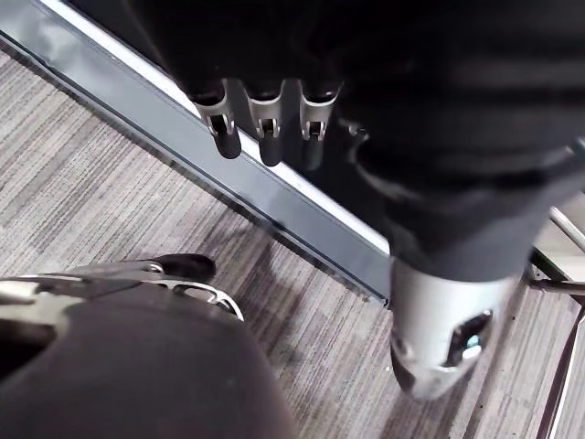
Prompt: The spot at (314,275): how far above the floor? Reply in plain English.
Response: Relative to the floor, the height of the spot at (314,275) is 0 millimeters.

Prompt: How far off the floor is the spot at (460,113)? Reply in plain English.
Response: The spot at (460,113) is 539 millimeters above the floor.

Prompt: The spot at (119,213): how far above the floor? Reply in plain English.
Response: The spot at (119,213) is 0 millimeters above the floor.

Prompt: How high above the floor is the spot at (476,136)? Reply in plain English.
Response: Measured up from the floor, the spot at (476,136) is at 538 millimeters.

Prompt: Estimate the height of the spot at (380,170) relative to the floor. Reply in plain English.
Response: Measured up from the floor, the spot at (380,170) is at 519 millimeters.

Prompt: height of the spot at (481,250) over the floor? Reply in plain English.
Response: Relative to the floor, the height of the spot at (481,250) is 522 millimeters.

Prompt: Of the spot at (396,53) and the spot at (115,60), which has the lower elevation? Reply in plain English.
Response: The one that's lower is the spot at (115,60).

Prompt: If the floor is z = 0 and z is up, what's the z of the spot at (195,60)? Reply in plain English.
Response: Relative to the floor, the height of the spot at (195,60) is 501 millimeters.

